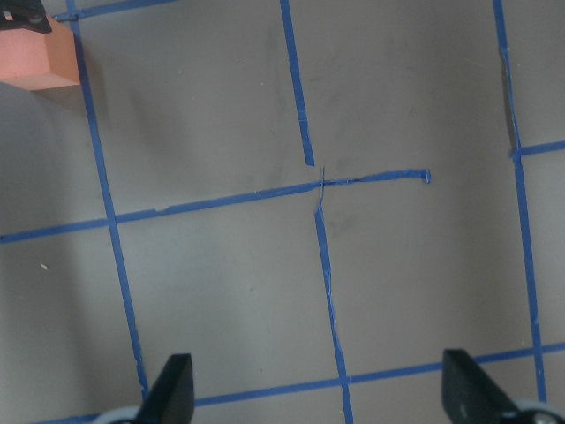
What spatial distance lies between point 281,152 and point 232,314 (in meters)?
0.205

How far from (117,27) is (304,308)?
1.289 feet

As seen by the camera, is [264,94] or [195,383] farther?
[195,383]

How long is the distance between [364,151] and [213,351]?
0.992 ft

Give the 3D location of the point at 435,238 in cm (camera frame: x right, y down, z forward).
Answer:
(18.0, 3.0, 48.6)

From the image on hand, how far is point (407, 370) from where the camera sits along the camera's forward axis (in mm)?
503

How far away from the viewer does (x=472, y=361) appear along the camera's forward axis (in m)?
0.133

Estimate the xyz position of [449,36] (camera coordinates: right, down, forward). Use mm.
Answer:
(188, -201, 464)

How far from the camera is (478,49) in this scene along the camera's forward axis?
0.464 m

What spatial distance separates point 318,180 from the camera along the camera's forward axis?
0.482 meters

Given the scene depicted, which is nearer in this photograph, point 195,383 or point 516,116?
point 516,116

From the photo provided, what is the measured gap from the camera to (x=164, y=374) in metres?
0.129

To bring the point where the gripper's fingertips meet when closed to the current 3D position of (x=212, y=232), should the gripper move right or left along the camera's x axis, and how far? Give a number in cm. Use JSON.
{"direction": "left", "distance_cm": 9.7}

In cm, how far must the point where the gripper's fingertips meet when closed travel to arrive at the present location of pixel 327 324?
34.9

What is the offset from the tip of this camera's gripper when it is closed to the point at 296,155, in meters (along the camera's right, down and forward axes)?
(0.002, -0.125, 0.319)

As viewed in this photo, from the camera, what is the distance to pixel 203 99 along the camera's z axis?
1.556ft

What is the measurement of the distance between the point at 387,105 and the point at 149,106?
276 mm

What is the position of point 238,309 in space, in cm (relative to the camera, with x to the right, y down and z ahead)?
(-5.4, 11.7, 49.8)

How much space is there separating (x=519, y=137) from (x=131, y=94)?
1.482 ft

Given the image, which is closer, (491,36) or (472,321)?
(491,36)

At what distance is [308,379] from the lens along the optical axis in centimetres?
50.5

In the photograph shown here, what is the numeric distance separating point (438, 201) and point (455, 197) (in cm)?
2.1

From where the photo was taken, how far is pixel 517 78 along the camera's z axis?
1.532 ft

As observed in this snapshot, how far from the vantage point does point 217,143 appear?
479 millimetres

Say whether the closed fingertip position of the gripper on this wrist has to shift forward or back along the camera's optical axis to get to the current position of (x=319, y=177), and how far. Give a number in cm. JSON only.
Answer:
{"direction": "forward", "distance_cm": 32.1}
